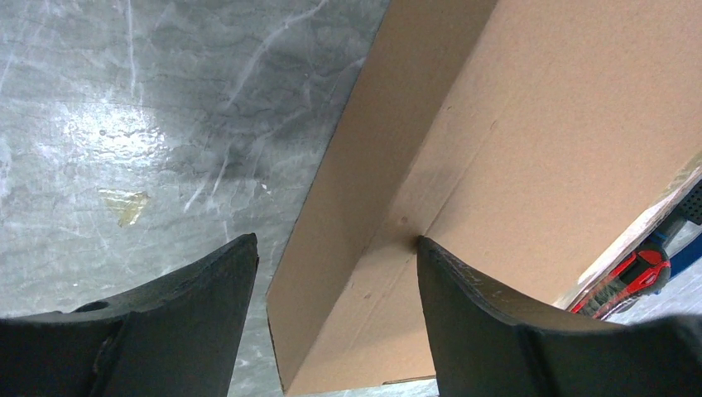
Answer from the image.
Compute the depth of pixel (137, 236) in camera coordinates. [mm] 171
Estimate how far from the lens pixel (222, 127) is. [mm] 155
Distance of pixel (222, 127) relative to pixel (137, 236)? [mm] 69
